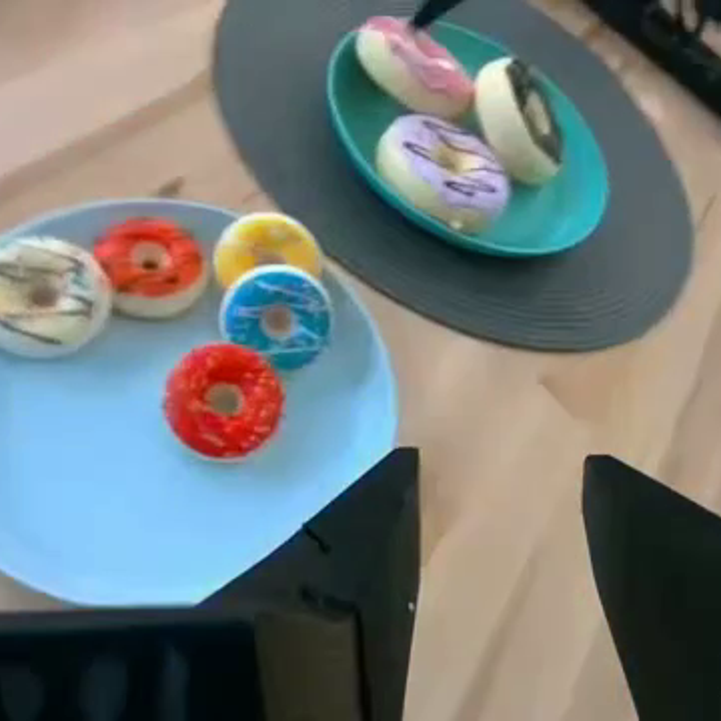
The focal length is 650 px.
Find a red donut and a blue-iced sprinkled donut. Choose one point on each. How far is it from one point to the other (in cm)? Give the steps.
Red donut: pixel (221, 407), depth ≈ 26.9 cm
Blue-iced sprinkled donut: pixel (275, 309), depth ≈ 28.6 cm
Offset across the image ≈ 4.6 cm
Depth offset = 28.6 - 26.9 = 1.7 cm
Total distance = √(offset across the image² + depth offset²) = √(4.6² + 1.7²) = 4.9 cm
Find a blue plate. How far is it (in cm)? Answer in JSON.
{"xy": [119, 521], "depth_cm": 24.6}
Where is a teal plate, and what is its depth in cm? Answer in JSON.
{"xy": [551, 217], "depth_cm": 43.4}
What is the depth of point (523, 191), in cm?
43.5
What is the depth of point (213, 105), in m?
0.367
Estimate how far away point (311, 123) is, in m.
0.391
